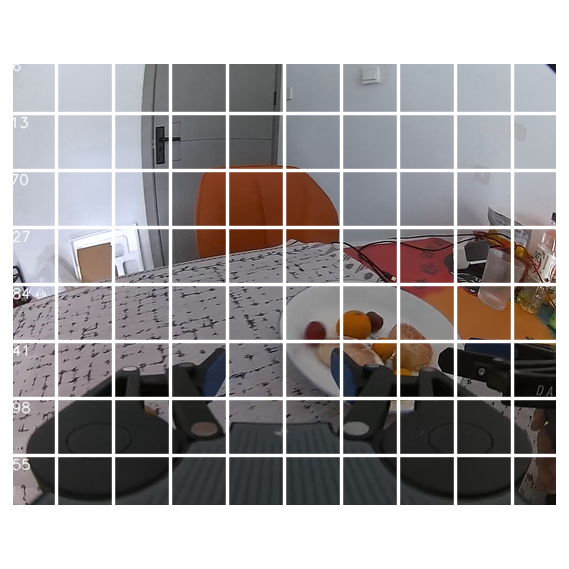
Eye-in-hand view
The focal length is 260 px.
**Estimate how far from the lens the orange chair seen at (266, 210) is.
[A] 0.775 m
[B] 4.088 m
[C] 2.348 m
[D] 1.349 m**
[A] 0.775 m

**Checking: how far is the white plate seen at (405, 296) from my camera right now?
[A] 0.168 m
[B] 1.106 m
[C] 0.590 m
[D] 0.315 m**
[D] 0.315 m

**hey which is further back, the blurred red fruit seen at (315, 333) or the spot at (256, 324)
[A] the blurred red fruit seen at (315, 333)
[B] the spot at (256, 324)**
[B] the spot at (256, 324)

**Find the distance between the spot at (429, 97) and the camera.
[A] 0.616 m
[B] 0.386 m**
[A] 0.616 m

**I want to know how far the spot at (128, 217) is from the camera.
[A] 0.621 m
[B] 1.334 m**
[B] 1.334 m

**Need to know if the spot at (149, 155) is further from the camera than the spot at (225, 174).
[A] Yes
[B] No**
[A] Yes

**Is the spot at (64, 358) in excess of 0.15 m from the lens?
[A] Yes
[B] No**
[A] Yes

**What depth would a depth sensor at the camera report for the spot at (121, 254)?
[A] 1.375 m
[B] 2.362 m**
[A] 1.375 m

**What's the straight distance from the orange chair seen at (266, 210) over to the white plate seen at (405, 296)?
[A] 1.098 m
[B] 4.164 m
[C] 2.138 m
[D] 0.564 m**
[D] 0.564 m

